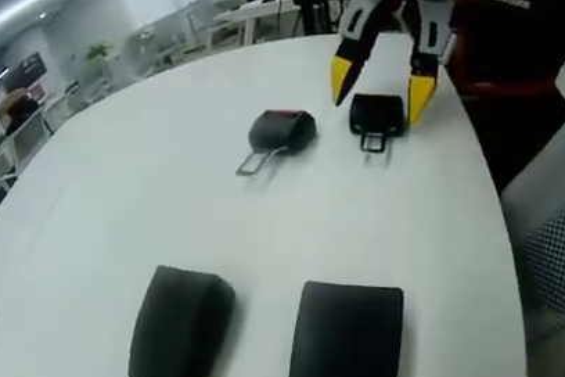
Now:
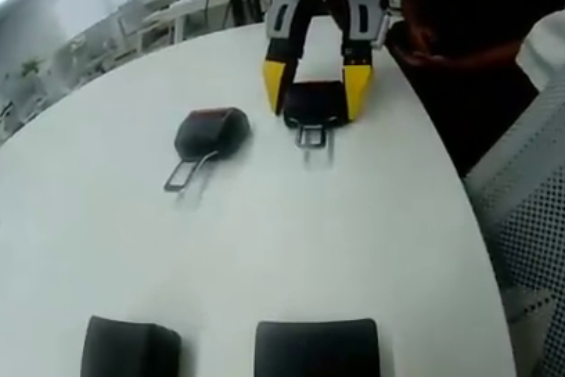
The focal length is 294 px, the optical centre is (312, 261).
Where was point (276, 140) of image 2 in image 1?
[340, 144]
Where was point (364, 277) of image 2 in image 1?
[402, 264]
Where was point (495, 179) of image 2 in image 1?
[528, 194]
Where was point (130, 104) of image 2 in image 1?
[205, 97]
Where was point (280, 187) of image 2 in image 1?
[338, 183]
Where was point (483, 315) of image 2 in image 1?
[504, 312]
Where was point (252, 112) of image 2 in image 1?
[320, 117]
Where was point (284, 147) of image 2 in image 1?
[347, 150]
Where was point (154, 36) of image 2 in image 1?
[224, 35]
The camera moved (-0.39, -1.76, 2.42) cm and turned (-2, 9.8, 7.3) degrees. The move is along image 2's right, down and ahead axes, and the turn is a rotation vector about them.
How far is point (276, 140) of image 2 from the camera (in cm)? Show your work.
Same point in image 1: (340, 144)
Lens distortion: too large to triangulate
Depth by eye ≈ 21.2 cm
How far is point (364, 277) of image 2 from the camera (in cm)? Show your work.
Same point in image 1: (402, 264)
Lens distortion: small
Without the rotation = (402, 264) rotated by (2, -9.8, -7.3) degrees = (348, 246)
Shift in y = 246 - 277 = -31 px
Pixels from centre = 246 - 261 = -15 px
Depth = (focal length * move down - pixels from centre * move ahead) / shift = (294 * (-1.76) - (-15) * 2.42) / (-31) = (-517.44 - (-36.3)) / (-31) = -481.14 / (-31) = 15.5 cm
